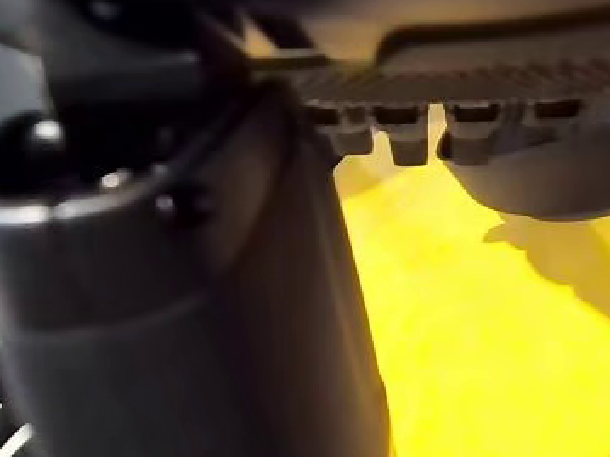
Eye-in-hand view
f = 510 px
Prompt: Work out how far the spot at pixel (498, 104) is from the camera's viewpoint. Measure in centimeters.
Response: 8.8

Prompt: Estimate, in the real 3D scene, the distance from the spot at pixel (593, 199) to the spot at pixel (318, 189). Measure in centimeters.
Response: 12.6

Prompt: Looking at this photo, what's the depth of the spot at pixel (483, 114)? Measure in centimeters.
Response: 10.1

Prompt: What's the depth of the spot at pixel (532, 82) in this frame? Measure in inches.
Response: 2.8

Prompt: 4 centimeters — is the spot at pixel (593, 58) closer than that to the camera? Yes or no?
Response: no

